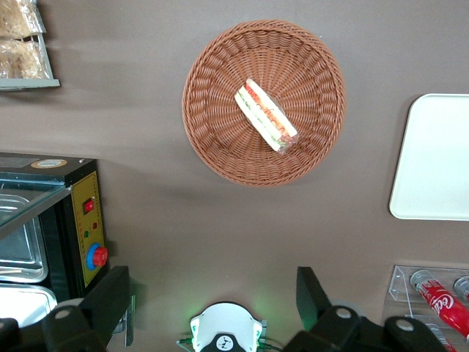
Operator: Suppose the right arm holds the round reddish-brown basket at (212, 139) and the left arm holds the sandwich, each across its width. Which arm has its fingers farther apart, right arm or left arm?
Robot: Right arm
Operator: In a selfie-style mirrored version of this photo, is the cream tray at (439, 158) on the right side?
Robot: No
